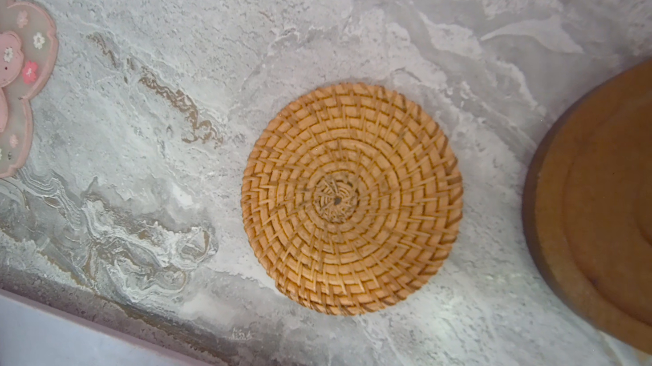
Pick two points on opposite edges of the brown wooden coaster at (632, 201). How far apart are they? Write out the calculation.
True size: about 9.5 cm
Edges: (616, 76), (616, 337)
Size in the image = 337 - 76 = 261 px
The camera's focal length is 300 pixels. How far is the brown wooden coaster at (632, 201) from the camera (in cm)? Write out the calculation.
Depth = focal length * true size / size in the image = 300 * 9.5 / 261 = 10.9 cm
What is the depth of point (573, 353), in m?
0.128
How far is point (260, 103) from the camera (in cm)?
16.7
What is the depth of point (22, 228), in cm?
21.9
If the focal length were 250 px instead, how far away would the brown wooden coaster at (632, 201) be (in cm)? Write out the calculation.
Depth = focal length * true size / size in the image = 250 * 9.5 / 261 = 9.1 cm
